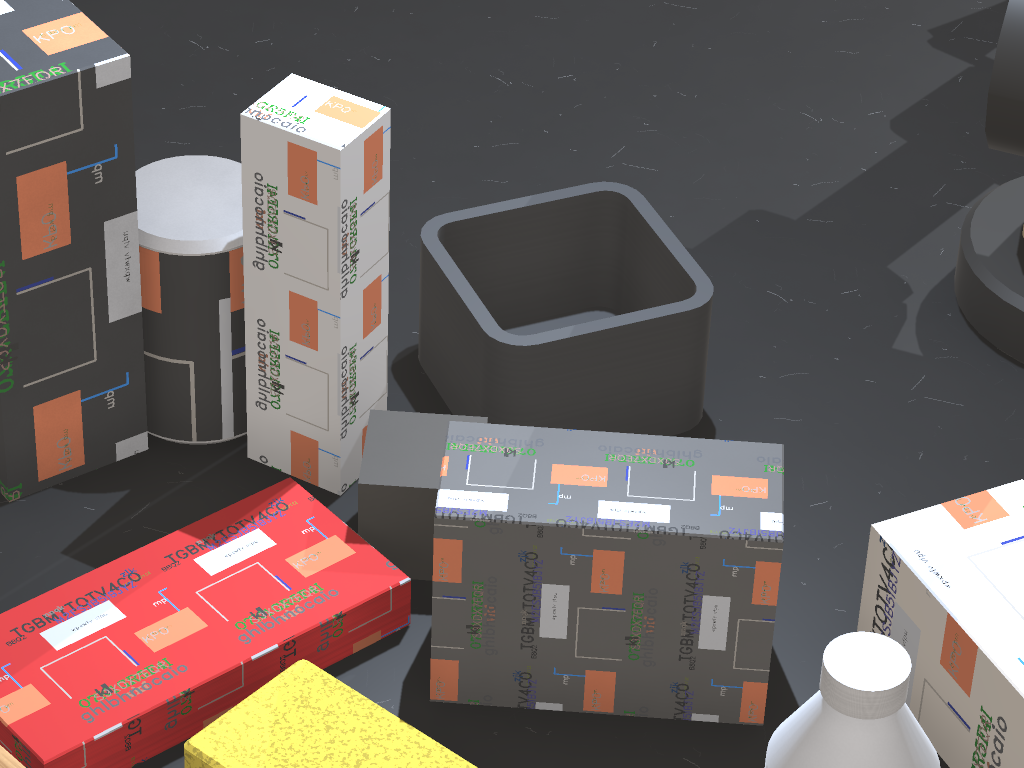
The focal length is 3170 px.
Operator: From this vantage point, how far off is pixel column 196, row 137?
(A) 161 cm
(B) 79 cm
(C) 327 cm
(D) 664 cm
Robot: (A) 161 cm
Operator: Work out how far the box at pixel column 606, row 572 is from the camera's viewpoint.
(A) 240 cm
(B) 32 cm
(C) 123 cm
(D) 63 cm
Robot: (C) 123 cm
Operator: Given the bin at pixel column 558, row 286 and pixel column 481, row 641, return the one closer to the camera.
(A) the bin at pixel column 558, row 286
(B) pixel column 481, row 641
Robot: (B) pixel column 481, row 641
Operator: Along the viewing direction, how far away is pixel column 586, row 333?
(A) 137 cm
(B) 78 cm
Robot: (A) 137 cm
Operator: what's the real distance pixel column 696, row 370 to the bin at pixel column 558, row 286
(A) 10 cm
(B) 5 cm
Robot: (A) 10 cm
